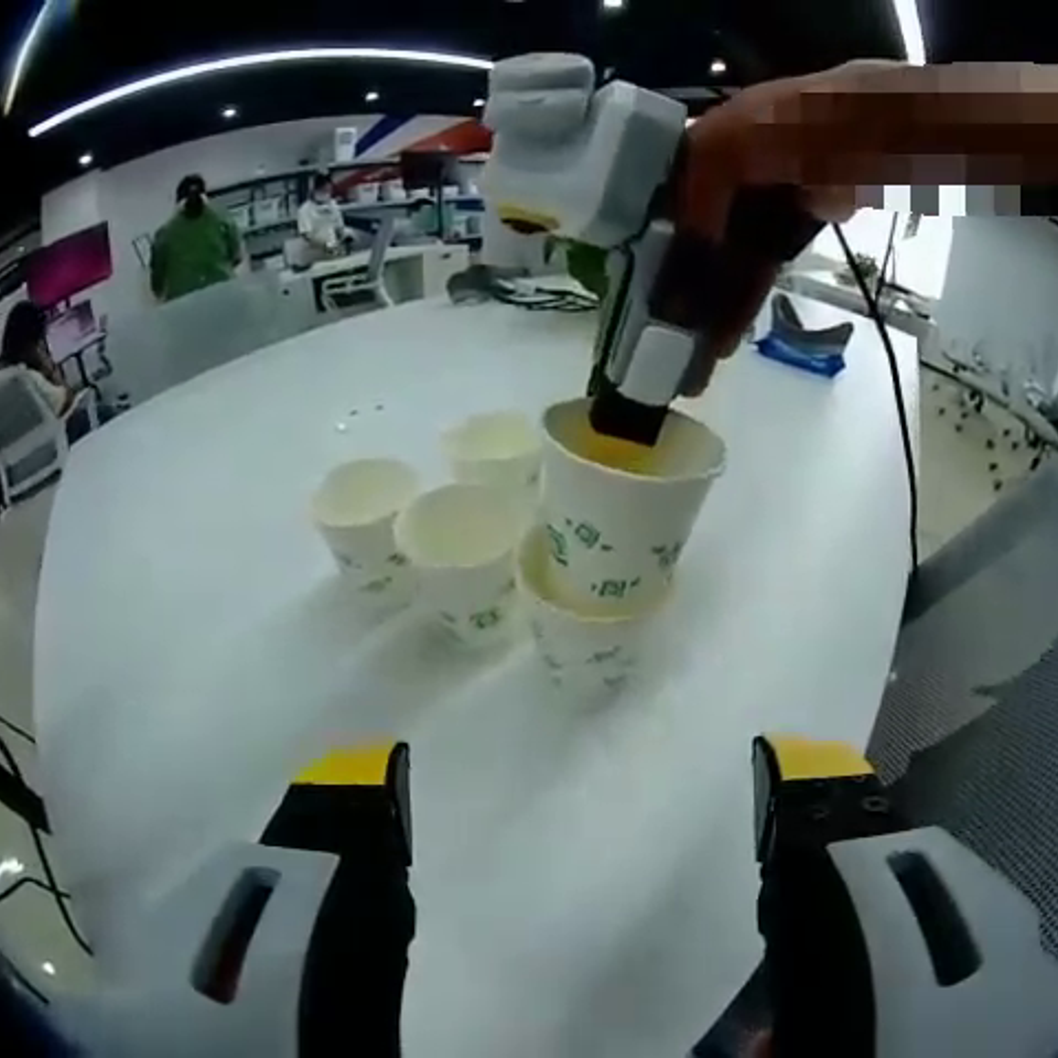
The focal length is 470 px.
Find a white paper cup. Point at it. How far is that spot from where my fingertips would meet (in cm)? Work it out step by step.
Where the fingertips would meet: pixel (568, 715), depth ≈ 12.4 cm
White paper cup: pixel (616, 523), depth ≈ 16.8 cm
Forward = object depth - fingertip depth = 16.8 - 12.4 = 4.4 cm
Right of the fingertips ≈ 1.6 cm
Down from the fingertips ≈ -5.4 cm
Straight-line distance = √(forward² + right² + down²) = √(4.4² + 1.6² + (-5.4)²) = 7.1 cm
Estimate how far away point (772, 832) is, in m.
0.069
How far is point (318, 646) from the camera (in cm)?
26.5
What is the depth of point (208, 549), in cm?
32.5
